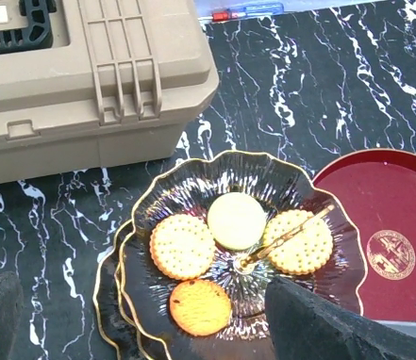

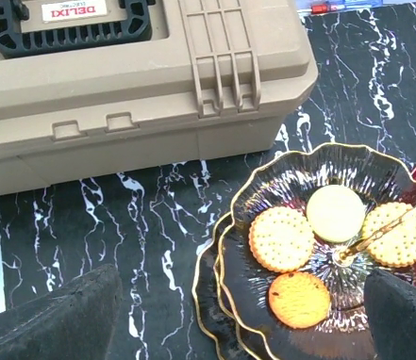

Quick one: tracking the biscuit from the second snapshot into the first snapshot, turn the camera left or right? left
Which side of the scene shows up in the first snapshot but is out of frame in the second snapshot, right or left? right
